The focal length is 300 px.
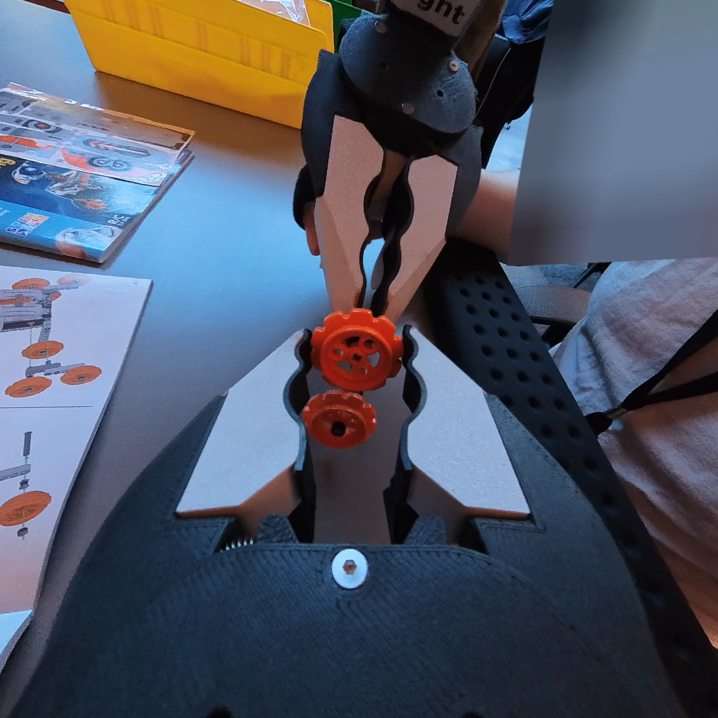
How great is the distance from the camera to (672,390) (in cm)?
20.5

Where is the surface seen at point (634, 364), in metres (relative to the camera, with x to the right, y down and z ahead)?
(0.215, 0.004, 0.236)

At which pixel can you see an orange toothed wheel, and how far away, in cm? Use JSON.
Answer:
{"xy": [356, 351], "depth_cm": 12.2}

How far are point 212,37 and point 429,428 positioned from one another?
0.495m

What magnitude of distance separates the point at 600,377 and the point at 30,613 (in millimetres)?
382

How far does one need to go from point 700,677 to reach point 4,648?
11.33 inches

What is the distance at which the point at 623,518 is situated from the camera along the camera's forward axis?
0.180 meters

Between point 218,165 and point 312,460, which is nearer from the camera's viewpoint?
point 312,460

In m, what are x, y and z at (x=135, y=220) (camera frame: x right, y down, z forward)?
(-0.178, -0.111, 0.240)

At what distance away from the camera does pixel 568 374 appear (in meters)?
0.305

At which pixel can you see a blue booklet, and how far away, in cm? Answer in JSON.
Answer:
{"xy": [77, 194], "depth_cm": 23.9}

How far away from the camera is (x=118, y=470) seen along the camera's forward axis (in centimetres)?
14.7

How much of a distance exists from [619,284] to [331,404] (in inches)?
10.94

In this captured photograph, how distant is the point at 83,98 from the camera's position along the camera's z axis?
0.323 metres

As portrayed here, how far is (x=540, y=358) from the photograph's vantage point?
24.5 cm

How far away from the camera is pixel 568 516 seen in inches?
2.41

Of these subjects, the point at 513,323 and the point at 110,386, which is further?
the point at 513,323

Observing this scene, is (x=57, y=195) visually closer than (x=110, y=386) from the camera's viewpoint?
No

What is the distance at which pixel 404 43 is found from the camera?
0.146 m
